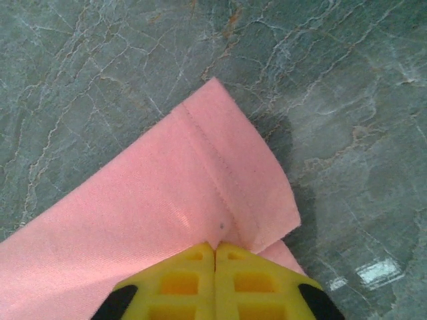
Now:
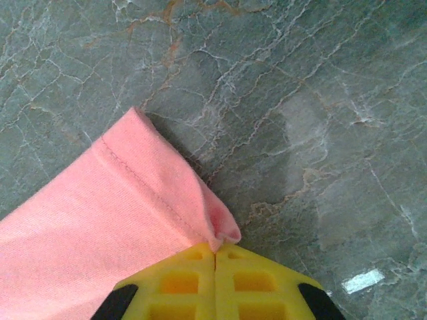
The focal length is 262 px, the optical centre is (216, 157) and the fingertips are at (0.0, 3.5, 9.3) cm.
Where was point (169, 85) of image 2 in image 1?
[229, 53]
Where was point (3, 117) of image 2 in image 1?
[76, 87]
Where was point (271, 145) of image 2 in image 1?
[323, 105]
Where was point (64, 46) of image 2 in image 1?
[131, 21]
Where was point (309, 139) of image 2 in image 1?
[359, 99]
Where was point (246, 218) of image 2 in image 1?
[300, 172]
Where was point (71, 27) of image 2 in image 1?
[137, 3]
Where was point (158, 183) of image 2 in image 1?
[223, 144]
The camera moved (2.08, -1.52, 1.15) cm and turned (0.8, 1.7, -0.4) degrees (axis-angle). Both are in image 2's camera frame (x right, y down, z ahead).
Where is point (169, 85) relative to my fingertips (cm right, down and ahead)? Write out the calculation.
Match in image 1: (229, 53)
Lens distortion: small
Corrected for the turn = (229, 53) rotated by (-0.8, -1.7, 0.4) degrees = (222, 57)
Shift in x = 222 − 169 = 53 px
Pixels from centre = 222 − 216 = 6 px
Depth = (focal length × move right − pixels from centre × move ahead) ÷ shift = (262 × 2.08 − 6 × 1.15) ÷ 53 = (544.96 − 6.9) ÷ 53 = 538.06 ÷ 53 = 10.2 cm
Right of the camera = (x − centre x) × depth ÷ focal length = (169 − 216) × 10.2 ÷ 262 = -1.8 cm
Down from the camera = (y − centre y) × depth ÷ focal length = (85 − 157) × 10.2 ÷ 262 = -2.8 cm
From the fingertips = (right, down, depth) − fingertips = (-1.8, -2.8, 10.2) − (0.0, 3.5, 9.3) = (-1.8, -6.3, 0.9) cm
Between the fingers? no
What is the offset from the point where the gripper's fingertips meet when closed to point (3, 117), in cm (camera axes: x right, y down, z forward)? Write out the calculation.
Match in image 1: (76, 87)
Lens distortion: small
Corrected for the turn = (76, 87) rotated by (-0.8, -1.7, 0.4) degrees = (67, 89)
Shift in x = 67 − 3 = 64 px
Pixels from centre = 67 − 216 = -149 px
Depth = (focal length × move right − pixels from centre × move ahead) ÷ shift = (262 × 2.08 − (-149) × 1.15) ÷ 64 = (544.96 − (-171.35)) ÷ 64 = 716.31 ÷ 64 = 11.2 cm
Right of the camera = (x − centre x) × depth ÷ focal length = (3 − 216) × 11.2 ÷ 262 = -9.1 cm
Down from the camera = (y − centre y) × depth ÷ focal length = (117 − 157) × 11.2 ÷ 262 = -1.7 cm
From the fingertips = (right, down, depth) − fingertips = (-9.1, -1.7, 11.2) − (0.0, 3.5, 9.3) = (-9.1, -5.2, 1.9) cm
Between the fingers? no
